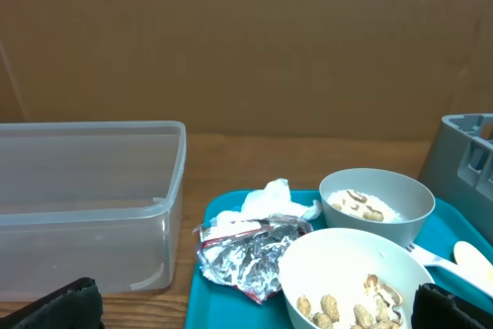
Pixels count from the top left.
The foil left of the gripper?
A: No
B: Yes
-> B
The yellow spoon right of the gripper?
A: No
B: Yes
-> B
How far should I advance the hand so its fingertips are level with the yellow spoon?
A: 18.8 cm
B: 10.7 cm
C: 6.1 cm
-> A
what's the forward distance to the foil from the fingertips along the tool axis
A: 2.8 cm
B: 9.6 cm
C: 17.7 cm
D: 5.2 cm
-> C
